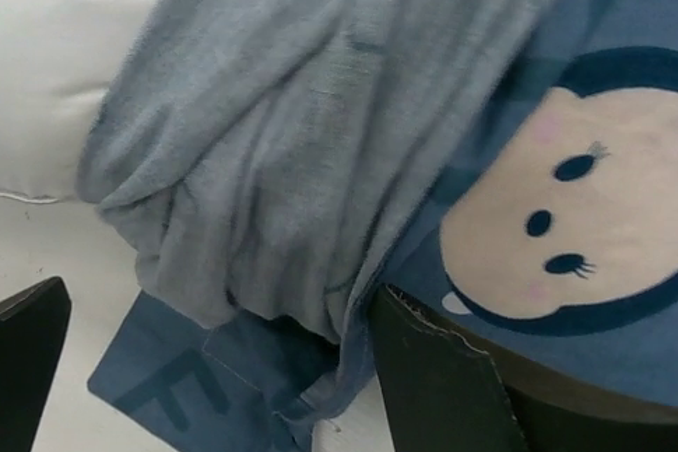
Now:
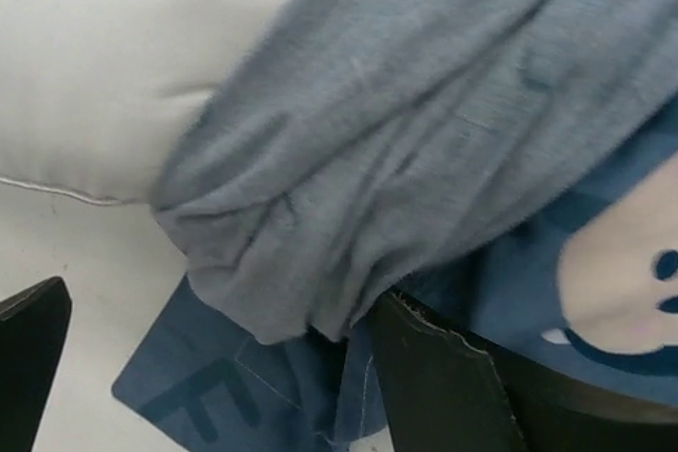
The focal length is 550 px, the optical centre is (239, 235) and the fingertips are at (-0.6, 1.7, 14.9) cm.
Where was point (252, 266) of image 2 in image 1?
[170, 252]
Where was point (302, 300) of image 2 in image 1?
[216, 280]
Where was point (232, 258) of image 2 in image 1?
[158, 246]
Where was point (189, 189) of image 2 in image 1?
[105, 183]
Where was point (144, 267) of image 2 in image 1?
[112, 266]
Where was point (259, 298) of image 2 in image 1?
[182, 282]
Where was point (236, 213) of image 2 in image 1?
[145, 202]
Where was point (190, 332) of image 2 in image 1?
[159, 325]
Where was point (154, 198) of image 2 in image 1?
[82, 194]
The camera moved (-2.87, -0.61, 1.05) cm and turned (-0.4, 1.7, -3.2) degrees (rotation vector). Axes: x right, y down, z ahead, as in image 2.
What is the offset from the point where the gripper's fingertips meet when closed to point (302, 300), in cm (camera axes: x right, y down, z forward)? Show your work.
Same point in image 1: (216, 280)
Lens distortion: small
Without the rotation = (216, 280) rotated by (0.4, -1.7, 3.2) degrees = (197, 274)
Shift in x = 197 - 302 = -105 px
Pixels from centre = 197 - 239 = -42 px
Depth = (focal length * move right - pixels from centre * move ahead) / shift = (550 * (-2.87) - (-42) * 1.05) / (-105) = (-1578.5 - (-44.1)) / (-105) = -1534.4 / (-105) = 14.6 cm
Right of the camera = (x - centre x) * depth / focal length = (302 - 239) * 14.6 / 550 = 1.7 cm
Down from the camera = (y - centre y) * depth / focal length = (300 - 235) * 14.6 / 550 = 1.7 cm
From the fingertips = (right, down, depth) - fingertips = (1.7, 1.7, 14.6) - (-0.6, 1.7, 14.9) = (2.3, 0.0, -0.3) cm
Between the fingers? maybe
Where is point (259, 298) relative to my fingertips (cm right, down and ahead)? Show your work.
Same point in image 1: (182, 282)
Lens distortion: small
Without the rotation = (182, 282) rotated by (0.4, -1.7, 3.2) degrees = (163, 275)
Shift in x = 163 - 259 = -96 px
Pixels from centre = 163 - 239 = -76 px
Depth = (focal length * move right - pixels from centre * move ahead) / shift = (550 * (-2.87) - (-76) * 1.05) / (-96) = (-1578.5 - (-79.8)) / (-96) = -1498.7 / (-96) = 15.6 cm
Right of the camera = (x - centre x) * depth / focal length = (259 - 239) * 15.6 / 550 = 0.6 cm
Down from the camera = (y - centre y) * depth / focal length = (298 - 235) * 15.6 / 550 = 1.8 cm
From the fingertips = (right, down, depth) - fingertips = (0.6, 1.8, 15.6) - (-0.6, 1.7, 14.9) = (1.2, 0.1, 0.7) cm
Between the fingers? yes
